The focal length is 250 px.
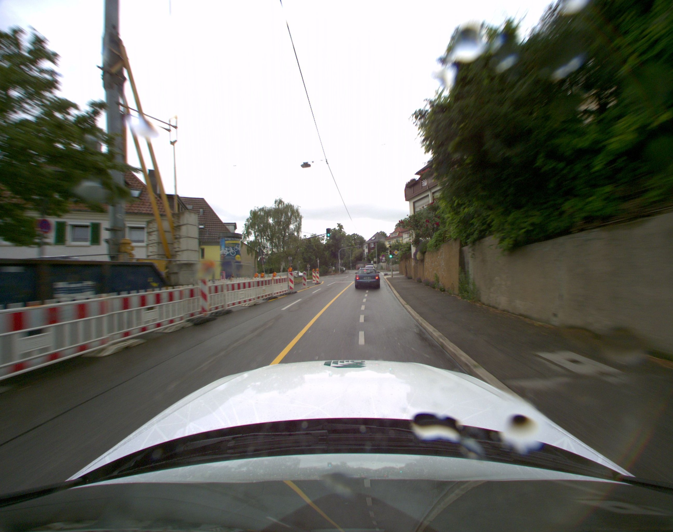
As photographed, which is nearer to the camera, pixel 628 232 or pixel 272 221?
pixel 628 232

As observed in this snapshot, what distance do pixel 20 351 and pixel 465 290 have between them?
10978mm

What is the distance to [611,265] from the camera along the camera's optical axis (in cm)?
405

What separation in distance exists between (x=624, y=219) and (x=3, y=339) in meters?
9.18

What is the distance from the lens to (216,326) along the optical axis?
846 cm

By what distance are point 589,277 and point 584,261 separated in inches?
11.8

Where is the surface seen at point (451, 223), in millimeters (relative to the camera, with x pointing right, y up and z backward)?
(4261, 1551, -9717)

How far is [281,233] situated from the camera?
35.4 metres

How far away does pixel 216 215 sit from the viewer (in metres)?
30.9

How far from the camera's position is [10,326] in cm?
343

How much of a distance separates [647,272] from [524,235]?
8.74ft

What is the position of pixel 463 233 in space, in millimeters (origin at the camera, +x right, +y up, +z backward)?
(4410, 1086, -9072)

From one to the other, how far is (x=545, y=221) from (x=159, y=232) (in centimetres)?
1506

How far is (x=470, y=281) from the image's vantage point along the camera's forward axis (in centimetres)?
903

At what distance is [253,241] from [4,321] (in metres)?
35.0

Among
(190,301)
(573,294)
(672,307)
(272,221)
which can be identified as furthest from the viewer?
(272,221)

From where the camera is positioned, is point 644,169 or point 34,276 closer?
point 644,169

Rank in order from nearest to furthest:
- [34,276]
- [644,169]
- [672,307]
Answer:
[672,307], [644,169], [34,276]

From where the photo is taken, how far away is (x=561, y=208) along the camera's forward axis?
508 cm

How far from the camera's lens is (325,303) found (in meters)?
10.7

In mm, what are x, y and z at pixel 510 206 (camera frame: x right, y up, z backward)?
(4416, 1499, -6565)

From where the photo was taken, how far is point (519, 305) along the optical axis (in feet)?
20.8

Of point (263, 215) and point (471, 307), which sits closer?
point (471, 307)
